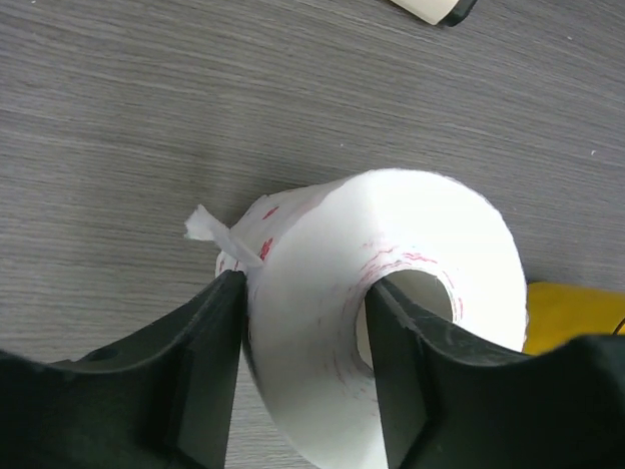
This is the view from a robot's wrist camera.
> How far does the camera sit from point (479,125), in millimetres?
278 mm
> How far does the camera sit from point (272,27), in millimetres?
229 mm
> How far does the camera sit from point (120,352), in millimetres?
76 mm
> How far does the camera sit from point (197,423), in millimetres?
90 mm
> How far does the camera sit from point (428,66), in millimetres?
263 mm
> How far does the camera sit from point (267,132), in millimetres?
231 mm
